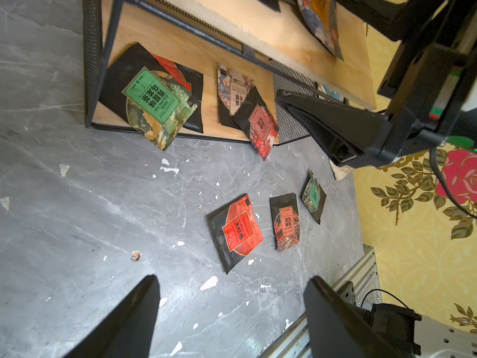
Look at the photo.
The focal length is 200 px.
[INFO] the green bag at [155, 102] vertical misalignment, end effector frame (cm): up 5.5
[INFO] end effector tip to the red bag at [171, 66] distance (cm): 23.7
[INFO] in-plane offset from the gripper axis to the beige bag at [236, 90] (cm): right 1.2 and up 5.7
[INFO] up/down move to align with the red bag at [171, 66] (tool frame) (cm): up 8.7
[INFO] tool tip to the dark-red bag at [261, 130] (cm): 27.0
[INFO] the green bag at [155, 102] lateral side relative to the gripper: left
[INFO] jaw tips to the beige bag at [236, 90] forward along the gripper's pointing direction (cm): 26.5
